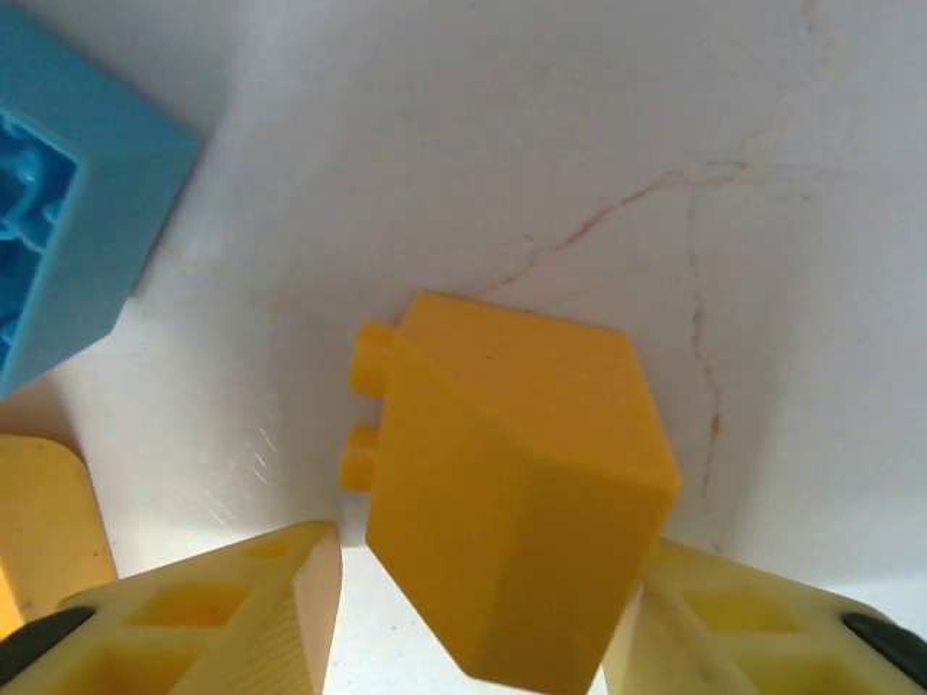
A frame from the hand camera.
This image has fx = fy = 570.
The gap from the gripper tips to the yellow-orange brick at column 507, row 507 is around 42 mm.
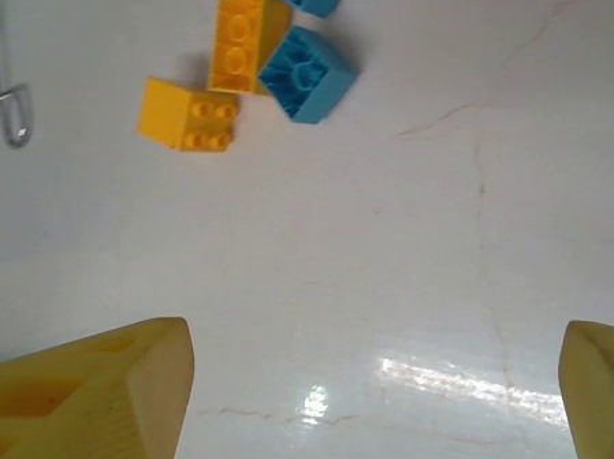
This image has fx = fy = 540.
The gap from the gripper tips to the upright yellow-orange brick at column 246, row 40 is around 200 mm.
